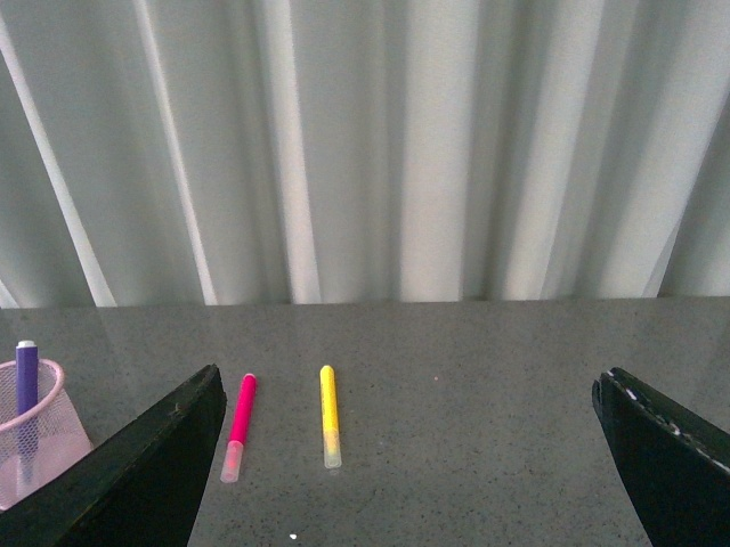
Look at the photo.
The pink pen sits 37.8 cm from the gripper's fingertips.
